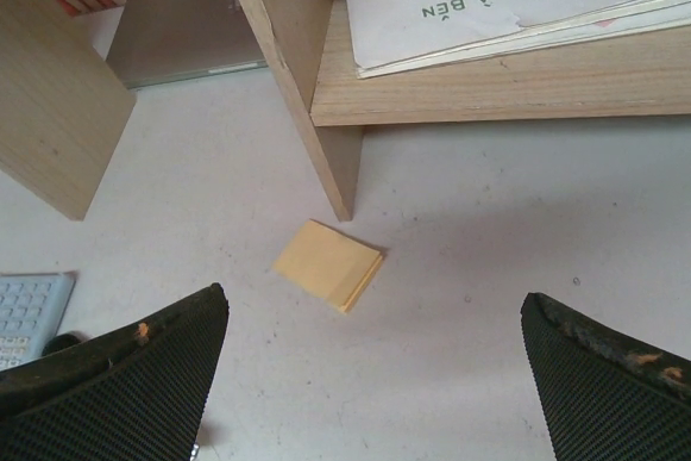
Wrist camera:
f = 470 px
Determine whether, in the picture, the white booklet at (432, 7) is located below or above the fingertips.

Above.

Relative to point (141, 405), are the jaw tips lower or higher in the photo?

Higher.

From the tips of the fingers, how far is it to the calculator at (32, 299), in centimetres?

35.8 centimetres.

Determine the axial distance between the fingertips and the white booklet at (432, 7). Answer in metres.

0.205 metres.

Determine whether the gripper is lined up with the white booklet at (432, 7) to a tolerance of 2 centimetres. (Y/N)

N.

